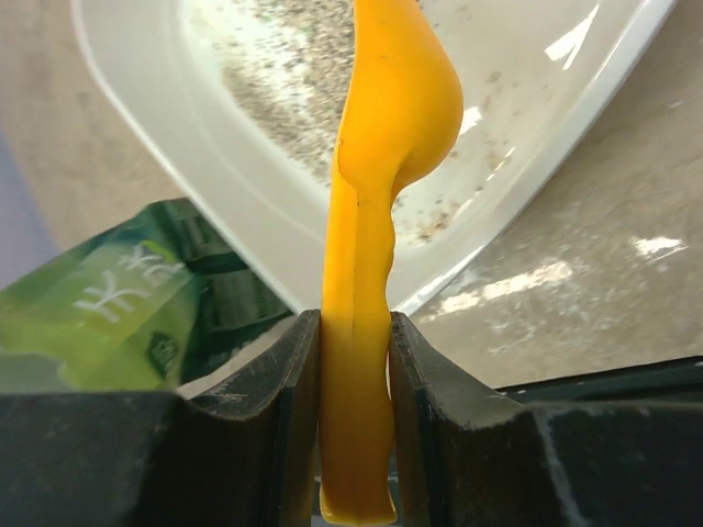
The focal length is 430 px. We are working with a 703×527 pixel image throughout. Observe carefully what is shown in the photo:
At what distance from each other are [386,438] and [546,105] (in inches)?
7.40

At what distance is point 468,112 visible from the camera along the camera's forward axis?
24.6 centimetres

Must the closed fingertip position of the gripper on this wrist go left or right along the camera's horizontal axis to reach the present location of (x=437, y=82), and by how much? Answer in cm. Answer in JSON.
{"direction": "right", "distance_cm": 2.8}

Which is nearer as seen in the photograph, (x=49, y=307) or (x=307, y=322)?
(x=307, y=322)

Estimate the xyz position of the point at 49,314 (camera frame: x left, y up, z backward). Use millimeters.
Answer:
(164, -23, -226)

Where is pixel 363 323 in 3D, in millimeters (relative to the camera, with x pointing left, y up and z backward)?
(-1, -16, -127)

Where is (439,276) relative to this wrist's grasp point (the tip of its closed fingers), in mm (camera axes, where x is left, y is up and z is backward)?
(-38, 15, -50)

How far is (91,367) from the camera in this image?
0.22 meters

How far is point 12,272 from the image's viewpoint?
2.444 feet

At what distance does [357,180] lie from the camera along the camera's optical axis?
141 mm

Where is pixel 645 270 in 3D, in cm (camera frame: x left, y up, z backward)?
(-14.6, 0.0, -21.8)

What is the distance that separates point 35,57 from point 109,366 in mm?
579

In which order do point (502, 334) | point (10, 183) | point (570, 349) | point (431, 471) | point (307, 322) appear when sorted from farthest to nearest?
point (10, 183) → point (502, 334) → point (570, 349) → point (307, 322) → point (431, 471)

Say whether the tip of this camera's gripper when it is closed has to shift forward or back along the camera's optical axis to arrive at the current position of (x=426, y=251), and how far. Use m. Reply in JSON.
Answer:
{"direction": "forward", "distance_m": 0.140}

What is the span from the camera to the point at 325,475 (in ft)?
0.38

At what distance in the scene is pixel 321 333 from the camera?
12.5 cm

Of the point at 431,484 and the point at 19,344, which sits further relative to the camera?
the point at 19,344

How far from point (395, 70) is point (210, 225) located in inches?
8.43

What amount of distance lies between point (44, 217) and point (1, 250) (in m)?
0.09

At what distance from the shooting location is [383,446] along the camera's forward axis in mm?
118

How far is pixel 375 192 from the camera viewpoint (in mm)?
141

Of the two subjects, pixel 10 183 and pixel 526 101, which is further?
pixel 10 183

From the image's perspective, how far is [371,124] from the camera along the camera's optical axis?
0.14 metres

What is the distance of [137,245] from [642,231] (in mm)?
291

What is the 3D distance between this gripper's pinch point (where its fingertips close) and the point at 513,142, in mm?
150

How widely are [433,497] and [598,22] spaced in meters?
0.22

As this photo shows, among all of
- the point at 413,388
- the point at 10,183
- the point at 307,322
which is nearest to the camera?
the point at 413,388
